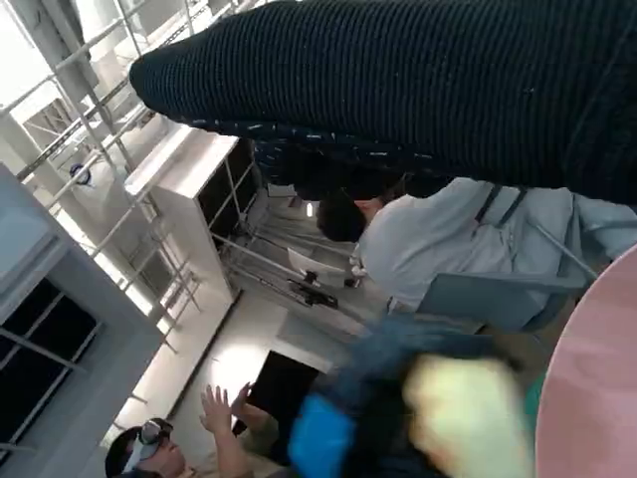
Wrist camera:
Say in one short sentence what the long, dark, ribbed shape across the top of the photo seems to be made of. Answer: It seems to be made of ribbed knit fabric.
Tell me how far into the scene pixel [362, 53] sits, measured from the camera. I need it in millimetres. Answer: I'd say 71 mm.
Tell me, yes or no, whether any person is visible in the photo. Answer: Yes, there are people.
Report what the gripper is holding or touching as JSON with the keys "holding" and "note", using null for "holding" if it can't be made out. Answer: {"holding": null, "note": "No gripped object can be clearly made out; the shapes near the bottom are blurred."}
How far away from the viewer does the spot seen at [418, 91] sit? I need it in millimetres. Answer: It's about 70 mm away.
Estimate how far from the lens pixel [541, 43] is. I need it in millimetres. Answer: 61 mm.
